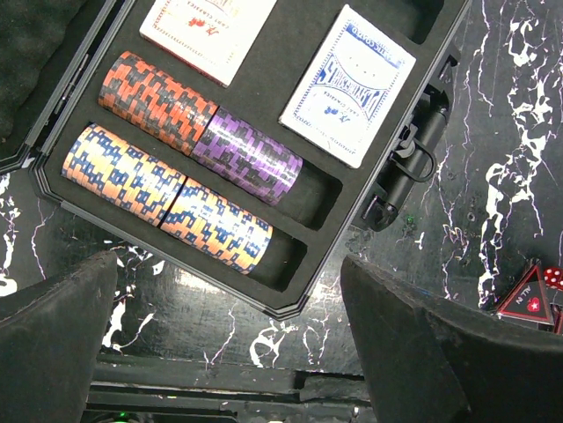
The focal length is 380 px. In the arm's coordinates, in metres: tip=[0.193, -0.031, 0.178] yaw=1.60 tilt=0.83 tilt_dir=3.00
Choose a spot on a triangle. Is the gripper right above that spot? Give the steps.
Triangle: pixel (523, 306)
Spot straight below the gripper: (201, 233)
Gap right in the image ≈ 0.321 m
Gap up in the image ≈ -0.084 m
Image right, in the arm's axes = (cos(yaw), sin(yaw)) = (cos(1.60), sin(1.60)) = (-0.029, 1.000)
Image up, in the arm's axes = (-sin(yaw), cos(yaw)) = (-1.000, -0.029)
Move = gap right × image right + gap up × image up = 0.321 × (-0.029, 1.000) + (-0.084) × (-1.000, -0.029) = (0.075, 0.323) m
Target = tip + move = (0.193, -0.031) + (0.075, 0.323) = (0.268, 0.292) m
Distance to move = √(0.075² + 0.323²) = 0.332 m
Lined up (within 0.02 m)? 0.332 ≥ 0.02, so no
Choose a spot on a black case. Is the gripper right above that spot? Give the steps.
Black case: pixel (420, 22)
Spot straight below the gripper: (201, 233)
Gap right in the image ≈ 0.173 m
Gap up in the image ≈ 0.157 m
Image right, in the arm's axes = (cos(yaw), sin(yaw)) = (cos(1.60), sin(1.60)) = (-0.029, 1.000)
Image up, in the arm's axes = (-sin(yaw), cos(yaw)) = (-1.000, -0.029)
Move = gap right × image right + gap up × image up = 0.173 × (-0.029, 1.000) + 0.157 × (-1.000, -0.029) = (-0.162, 0.168) m
Target = tip + move = (0.193, -0.031) + (-0.162, 0.168) = (0.031, 0.137) m
Distance to move = √((-0.162)² + 0.168²) = 0.233 m
Lined up (within 0.02 m)? 0.233 ≥ 0.02, so no
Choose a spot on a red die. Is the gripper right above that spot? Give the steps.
Red die: pixel (557, 278)
Spot straight below the gripper: (201, 233)
Gap right in the image ≈ 0.353 m
Gap up in the image ≈ -0.057 m
Image right, in the arm's axes = (cos(yaw), sin(yaw)) = (cos(1.60), sin(1.60)) = (-0.029, 1.000)
Image up, in the arm's axes = (-sin(yaw), cos(yaw)) = (-1.000, -0.029)
Move = gap right × image right + gap up × image up = 0.353 × (-0.029, 1.000) + (-0.057) × (-1.000, -0.029) = (0.047, 0.355) m
Target = tip + move = (0.193, -0.031) + (0.047, 0.355) = (0.240, 0.324) m
Distance to move = √(0.047² + 0.355²) = 0.358 m
Lined up (within 0.02 m)? 0.358 ≥ 0.02, so no
